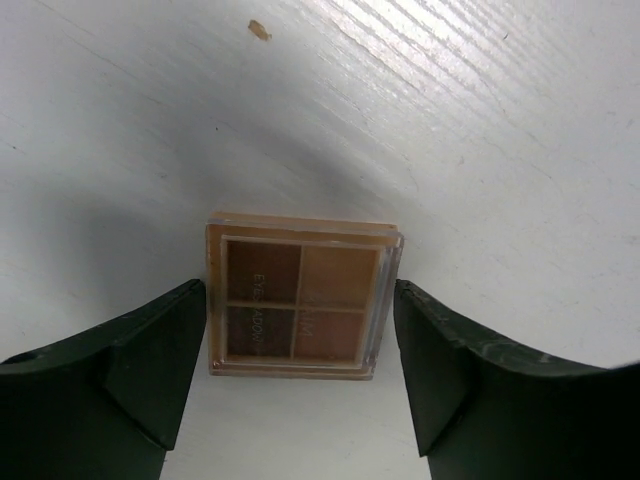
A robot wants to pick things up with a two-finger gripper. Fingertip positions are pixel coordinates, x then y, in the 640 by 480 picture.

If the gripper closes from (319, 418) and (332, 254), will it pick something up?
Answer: No

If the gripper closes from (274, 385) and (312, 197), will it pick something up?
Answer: Yes

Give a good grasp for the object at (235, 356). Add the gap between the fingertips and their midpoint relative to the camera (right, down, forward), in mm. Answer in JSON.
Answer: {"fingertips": [[288, 385], [302, 196]], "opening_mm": 88, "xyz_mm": [-7, 23, 152]}

